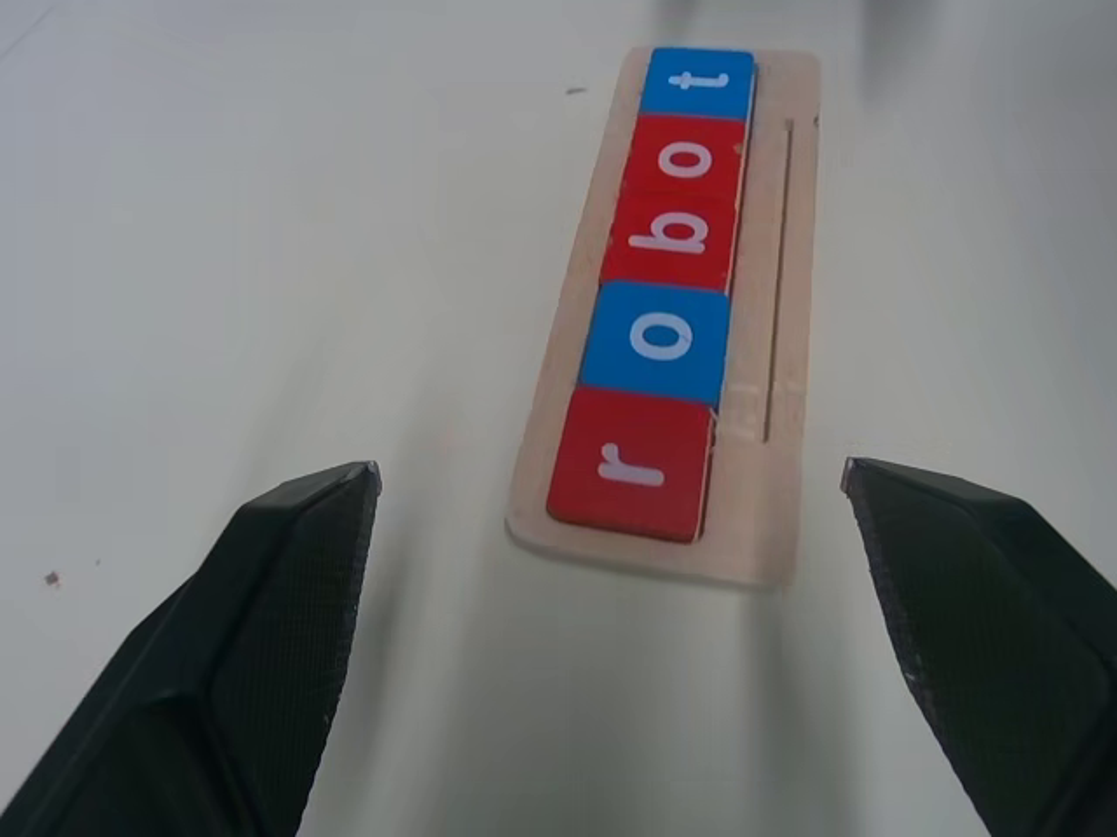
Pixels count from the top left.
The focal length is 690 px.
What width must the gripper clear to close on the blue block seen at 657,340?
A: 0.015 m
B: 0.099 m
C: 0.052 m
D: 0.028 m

D

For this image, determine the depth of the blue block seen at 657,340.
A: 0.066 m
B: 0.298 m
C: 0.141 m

C

